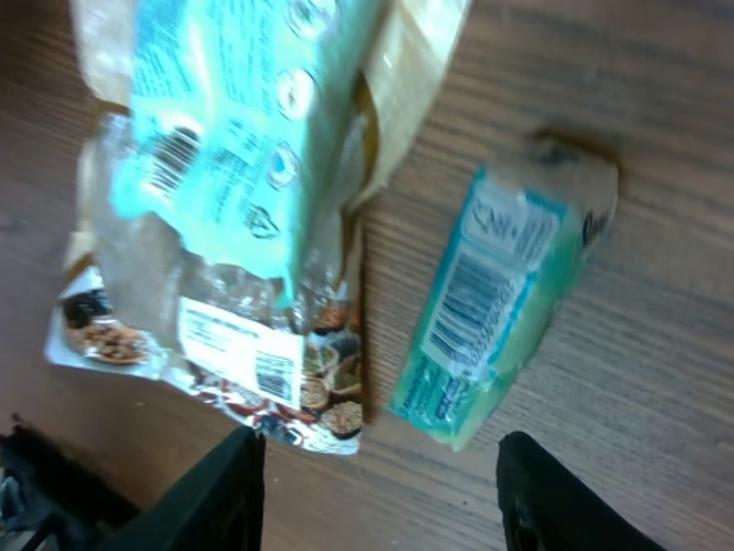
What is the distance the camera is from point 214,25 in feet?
0.42

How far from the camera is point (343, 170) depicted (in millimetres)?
151

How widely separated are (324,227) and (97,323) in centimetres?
12.8

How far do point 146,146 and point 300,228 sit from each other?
0.07 metres

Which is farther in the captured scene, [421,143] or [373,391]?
[373,391]

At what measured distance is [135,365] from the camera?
0.23 meters

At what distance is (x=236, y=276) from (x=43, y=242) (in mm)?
187

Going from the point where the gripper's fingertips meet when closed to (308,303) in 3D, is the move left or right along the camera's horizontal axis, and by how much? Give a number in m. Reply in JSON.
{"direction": "left", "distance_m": 0.025}

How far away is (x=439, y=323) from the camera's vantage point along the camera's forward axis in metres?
0.12

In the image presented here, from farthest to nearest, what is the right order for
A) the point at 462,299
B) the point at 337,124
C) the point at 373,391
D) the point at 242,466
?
1. the point at 373,391
2. the point at 337,124
3. the point at 462,299
4. the point at 242,466

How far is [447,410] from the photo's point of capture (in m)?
0.12

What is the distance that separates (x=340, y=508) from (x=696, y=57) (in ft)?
0.78

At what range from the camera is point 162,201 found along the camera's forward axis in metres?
0.16

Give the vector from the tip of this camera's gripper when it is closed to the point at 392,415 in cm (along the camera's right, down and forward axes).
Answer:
(0.6, 2.4, 11.3)

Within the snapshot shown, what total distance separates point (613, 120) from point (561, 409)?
96mm

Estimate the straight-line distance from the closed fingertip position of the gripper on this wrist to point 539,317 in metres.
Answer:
0.04

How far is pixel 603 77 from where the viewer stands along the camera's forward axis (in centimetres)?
12.5

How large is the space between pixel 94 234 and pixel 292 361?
0.327 feet

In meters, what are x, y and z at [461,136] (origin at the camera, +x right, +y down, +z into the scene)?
(0.029, -0.042, 0.150)

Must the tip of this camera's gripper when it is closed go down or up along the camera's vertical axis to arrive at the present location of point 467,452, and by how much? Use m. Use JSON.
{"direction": "down", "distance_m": 0.036}

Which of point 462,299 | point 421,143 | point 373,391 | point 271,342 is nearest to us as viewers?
point 462,299

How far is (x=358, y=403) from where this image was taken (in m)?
0.20

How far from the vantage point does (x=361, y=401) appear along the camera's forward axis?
0.21 metres

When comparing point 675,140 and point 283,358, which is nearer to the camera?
point 675,140

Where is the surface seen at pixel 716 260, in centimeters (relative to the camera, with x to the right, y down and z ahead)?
(9.4, -0.4, 12.7)

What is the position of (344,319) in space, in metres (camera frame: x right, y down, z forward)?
(-0.008, 0.016, 0.178)

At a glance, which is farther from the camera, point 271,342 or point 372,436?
point 372,436
